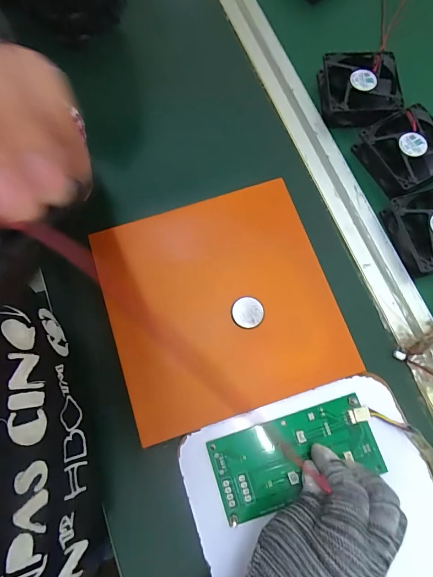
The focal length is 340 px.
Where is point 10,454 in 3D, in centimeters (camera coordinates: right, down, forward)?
(-13.0, 10.5, 20.8)

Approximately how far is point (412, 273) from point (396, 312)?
0.161 ft

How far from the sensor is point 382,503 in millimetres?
222

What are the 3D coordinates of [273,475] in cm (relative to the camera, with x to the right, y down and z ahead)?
(4.6, 15.3, 27.2)

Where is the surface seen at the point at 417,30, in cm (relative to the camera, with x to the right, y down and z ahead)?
(27.1, -34.7, 47.2)

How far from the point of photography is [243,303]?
306 millimetres

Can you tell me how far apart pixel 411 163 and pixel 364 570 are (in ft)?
1.178

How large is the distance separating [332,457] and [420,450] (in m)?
0.084

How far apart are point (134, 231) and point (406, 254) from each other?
27.0 cm

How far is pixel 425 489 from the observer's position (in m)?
0.271

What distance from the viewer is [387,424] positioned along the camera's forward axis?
283 millimetres

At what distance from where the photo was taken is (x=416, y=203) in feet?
1.122

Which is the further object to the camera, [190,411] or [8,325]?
[190,411]

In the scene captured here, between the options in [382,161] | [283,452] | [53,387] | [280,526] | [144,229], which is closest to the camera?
[280,526]

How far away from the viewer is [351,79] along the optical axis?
15.06 inches

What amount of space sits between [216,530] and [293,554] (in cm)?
7.7

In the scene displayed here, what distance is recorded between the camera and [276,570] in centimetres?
20.7

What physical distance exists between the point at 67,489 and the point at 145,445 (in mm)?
63

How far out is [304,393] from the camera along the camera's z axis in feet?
0.961

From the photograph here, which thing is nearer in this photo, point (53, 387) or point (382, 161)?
point (53, 387)

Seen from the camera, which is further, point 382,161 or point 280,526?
point 382,161

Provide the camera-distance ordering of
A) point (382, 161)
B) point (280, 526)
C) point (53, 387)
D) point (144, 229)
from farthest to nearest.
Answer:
point (382, 161), point (144, 229), point (53, 387), point (280, 526)

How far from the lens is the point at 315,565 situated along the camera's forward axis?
0.197 m
